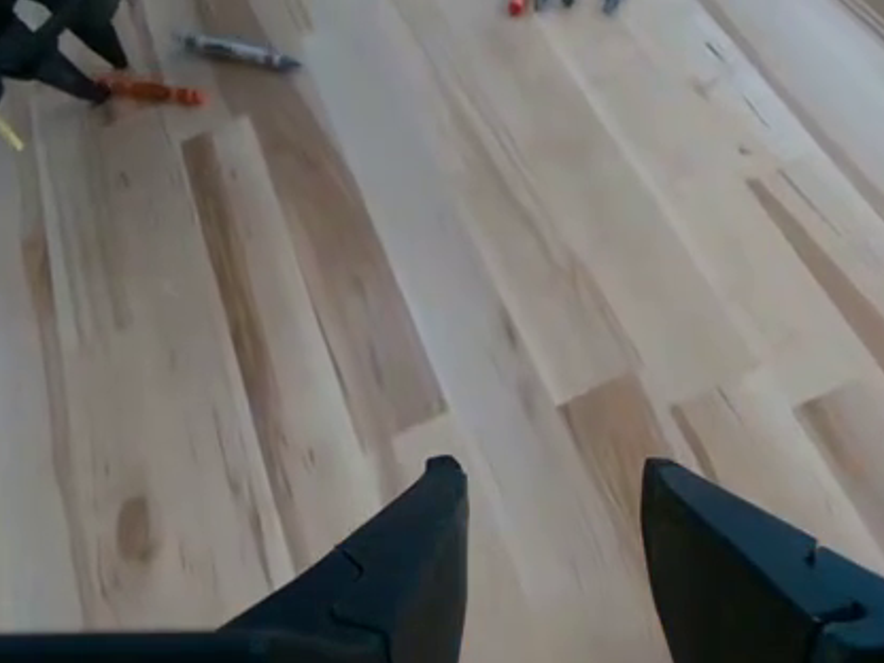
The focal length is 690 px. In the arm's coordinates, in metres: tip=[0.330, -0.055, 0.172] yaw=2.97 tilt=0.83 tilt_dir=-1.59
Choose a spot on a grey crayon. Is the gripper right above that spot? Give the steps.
Grey crayon: pixel (228, 49)
Spot straight below the gripper: (601, 618)
Offset right in the picture ≈ -0.211 m
Offset up in the picture ≈ 0.339 m
Picture right, in the arm's axes = (cos(yaw), sin(yaw)) = (cos(2.97), sin(2.97)) = (-0.985, 0.171)
Picture up, in the arm's axes = (-sin(yaw), cos(yaw)) = (-0.171, -0.985)
Move = offset right × picture right + offset up × picture up = -0.211 × (-0.985, 0.171) + 0.339 × (-0.171, -0.985) = (0.150, -0.370) m
New position = tip + move = (0.330, -0.055) + (0.150, -0.370) = (0.480, -0.425) m
Length of the move = √(0.150² + (-0.370)²) = 0.399 m
Lined up (within 0.02 m)? 0.399 ≥ 0.02, so no
